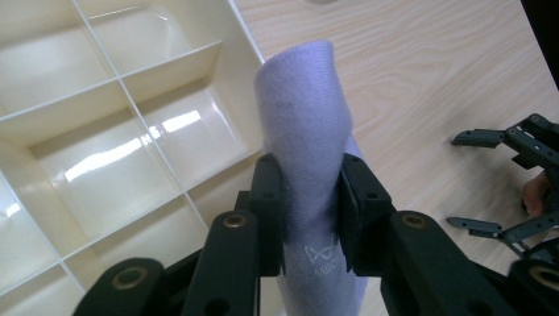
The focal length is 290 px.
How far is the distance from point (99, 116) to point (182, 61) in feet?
0.205

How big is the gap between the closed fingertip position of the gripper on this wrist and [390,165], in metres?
0.173

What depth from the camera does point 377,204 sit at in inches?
2.94

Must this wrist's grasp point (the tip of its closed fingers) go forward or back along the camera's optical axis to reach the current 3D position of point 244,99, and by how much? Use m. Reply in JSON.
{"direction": "forward", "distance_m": 0.062}

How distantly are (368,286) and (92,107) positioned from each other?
234 mm

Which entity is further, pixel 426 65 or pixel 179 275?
pixel 426 65

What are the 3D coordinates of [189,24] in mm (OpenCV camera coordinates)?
(-60, -89, 189)

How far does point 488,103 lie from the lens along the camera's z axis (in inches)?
13.03

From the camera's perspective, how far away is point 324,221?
0.092m

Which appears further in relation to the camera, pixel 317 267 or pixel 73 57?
pixel 73 57

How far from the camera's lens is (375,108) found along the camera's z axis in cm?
26.2

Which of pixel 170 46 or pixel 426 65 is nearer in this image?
pixel 170 46

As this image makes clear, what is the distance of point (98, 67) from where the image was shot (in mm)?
176

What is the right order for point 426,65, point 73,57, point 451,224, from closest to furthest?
1. point 73,57
2. point 451,224
3. point 426,65

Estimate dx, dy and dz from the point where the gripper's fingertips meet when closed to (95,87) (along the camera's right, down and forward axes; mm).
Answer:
(-95, -40, 18)

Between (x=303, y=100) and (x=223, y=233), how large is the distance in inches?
1.72

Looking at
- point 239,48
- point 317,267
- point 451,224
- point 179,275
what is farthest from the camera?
point 451,224

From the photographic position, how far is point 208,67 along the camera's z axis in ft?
0.614

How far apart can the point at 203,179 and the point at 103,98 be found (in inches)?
2.72

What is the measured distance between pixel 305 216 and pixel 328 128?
29 mm

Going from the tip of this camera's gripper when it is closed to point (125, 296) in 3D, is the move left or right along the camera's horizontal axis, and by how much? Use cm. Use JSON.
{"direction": "left", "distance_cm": 3.7}

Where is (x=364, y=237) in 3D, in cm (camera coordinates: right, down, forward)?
(2.3, 2.2, 7.8)

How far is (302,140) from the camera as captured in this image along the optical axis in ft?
0.284

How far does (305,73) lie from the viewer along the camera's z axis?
8.3 centimetres

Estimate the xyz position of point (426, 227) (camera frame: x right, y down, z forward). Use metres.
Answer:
(0.034, 0.016, 0.067)

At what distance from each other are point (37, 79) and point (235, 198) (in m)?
0.135

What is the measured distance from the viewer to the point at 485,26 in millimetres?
349
